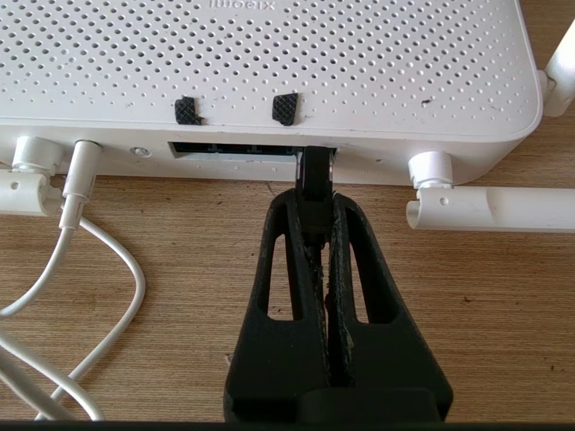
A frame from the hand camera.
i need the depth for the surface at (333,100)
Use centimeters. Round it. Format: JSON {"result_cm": 12}
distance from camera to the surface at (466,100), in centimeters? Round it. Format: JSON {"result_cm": 13}
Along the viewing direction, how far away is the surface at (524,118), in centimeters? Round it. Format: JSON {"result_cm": 12}
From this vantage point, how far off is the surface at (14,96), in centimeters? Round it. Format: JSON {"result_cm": 12}
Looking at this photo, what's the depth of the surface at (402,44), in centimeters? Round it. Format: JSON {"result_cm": 13}
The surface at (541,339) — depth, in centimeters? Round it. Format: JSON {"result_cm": 13}
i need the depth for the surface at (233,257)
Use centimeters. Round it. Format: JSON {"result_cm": 14}
